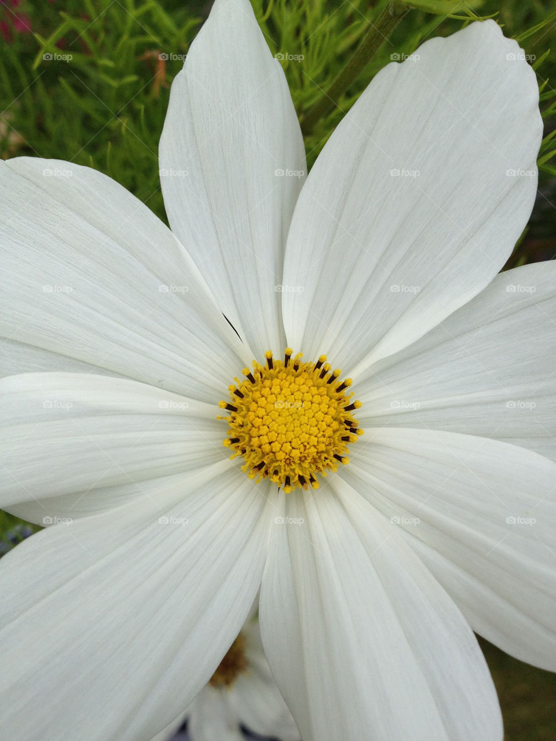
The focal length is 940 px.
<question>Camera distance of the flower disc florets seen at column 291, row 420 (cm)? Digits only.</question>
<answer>9.8</answer>
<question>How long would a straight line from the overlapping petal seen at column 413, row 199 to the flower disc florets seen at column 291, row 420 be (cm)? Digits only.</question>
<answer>2.6</answer>
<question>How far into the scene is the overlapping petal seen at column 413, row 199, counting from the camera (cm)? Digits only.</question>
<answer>9.7</answer>
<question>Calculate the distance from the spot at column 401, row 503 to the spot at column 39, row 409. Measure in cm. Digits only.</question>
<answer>3.9</answer>
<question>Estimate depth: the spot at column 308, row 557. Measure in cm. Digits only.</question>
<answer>9.9</answer>
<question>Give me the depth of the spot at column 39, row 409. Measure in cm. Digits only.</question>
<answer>8.9</answer>
